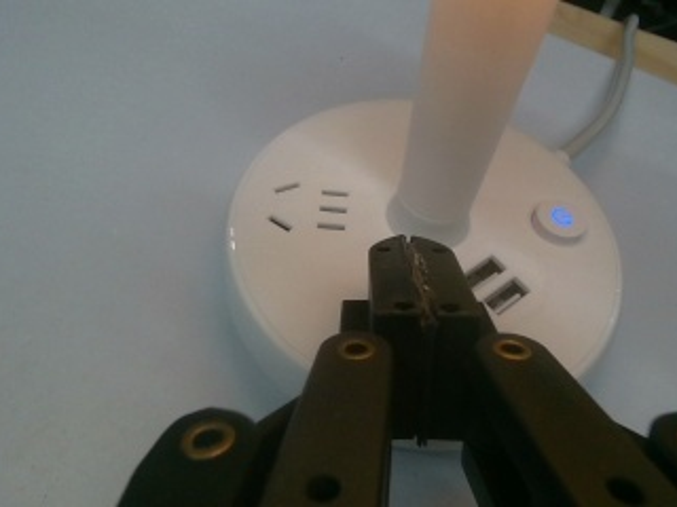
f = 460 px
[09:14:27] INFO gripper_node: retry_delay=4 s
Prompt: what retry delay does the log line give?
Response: 4 s

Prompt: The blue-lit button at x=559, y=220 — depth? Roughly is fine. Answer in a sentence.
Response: I'd say 13 cm.

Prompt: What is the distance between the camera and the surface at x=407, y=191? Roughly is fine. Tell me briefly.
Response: About 12 cm.

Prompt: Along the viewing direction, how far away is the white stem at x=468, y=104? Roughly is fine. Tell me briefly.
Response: 9 cm.

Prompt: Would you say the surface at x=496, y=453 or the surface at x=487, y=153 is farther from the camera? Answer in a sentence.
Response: The surface at x=487, y=153 is farther.

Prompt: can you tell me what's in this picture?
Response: a black gripper is reaching over a round white base with power sockets, two usb-style ports, a lit button and an upright post, all on a pale surface.

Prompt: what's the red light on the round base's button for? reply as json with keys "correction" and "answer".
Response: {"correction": "the light on the button is blue, not red", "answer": "it looks like a power button"}

